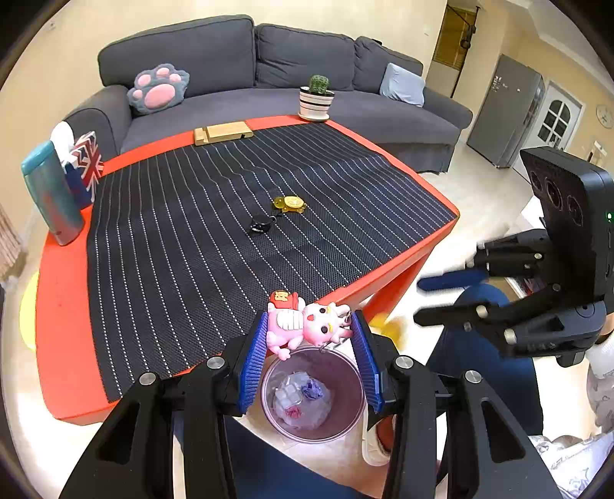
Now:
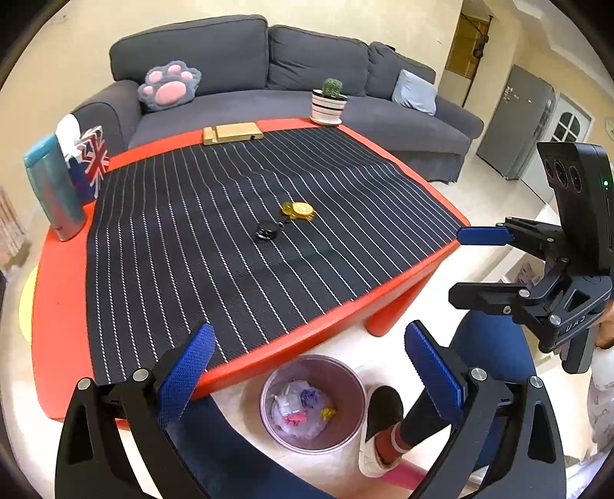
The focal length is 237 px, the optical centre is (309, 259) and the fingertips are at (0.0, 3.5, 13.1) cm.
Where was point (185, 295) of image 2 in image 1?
[185, 290]
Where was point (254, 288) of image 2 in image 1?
[251, 279]
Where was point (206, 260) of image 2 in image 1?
[204, 254]
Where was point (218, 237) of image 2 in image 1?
[214, 233]
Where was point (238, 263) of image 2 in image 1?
[235, 256]
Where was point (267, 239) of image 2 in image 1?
[261, 232]
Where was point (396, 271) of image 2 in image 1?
[386, 257]
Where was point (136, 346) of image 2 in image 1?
[140, 343]
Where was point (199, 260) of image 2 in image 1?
[197, 255]
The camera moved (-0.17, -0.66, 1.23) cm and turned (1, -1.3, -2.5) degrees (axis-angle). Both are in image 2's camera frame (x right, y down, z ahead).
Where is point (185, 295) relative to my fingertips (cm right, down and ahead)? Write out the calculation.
In image 1: (185, 290)
Lens distortion: too large to triangulate
Depth by eye ≈ 20.9 cm
Right of the camera ≈ -12.3 cm
Down from the camera ≈ 3.5 cm
Offset = (right, down, depth) - fingertips = (-12.3, 3.5, 20.9) - (0.0, 3.5, 13.1) = (-12.3, 0.0, 7.8) cm
If I closed now, would that point be between the fingertips? no
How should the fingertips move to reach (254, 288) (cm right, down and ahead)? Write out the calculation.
In image 1: (251, 279)
Lens distortion: small
With the camera's turn undone = (251, 279) rotated by (-1, 1.3, 2.5) degrees = (256, 281)
Disparity in y = 281 - 288 = -7 px, too small to triangulate
Depth by eye ≈ 22.7 cm
Right of the camera = (x - centre x) × depth / focal length = (254 - 309) × 22.7 / 237 = -5.3 cm
Down from the camera = (y - centre y) × depth / focal length = (288 - 259) × 22.7 / 237 = 2.8 cm
Offset = (right, down, depth) - fingertips = (-5.3, 2.8, 22.7) - (0.0, 3.5, 13.1) = (-5.3, -0.7, 9.6) cm
If I closed now, would that point be between the fingertips? no
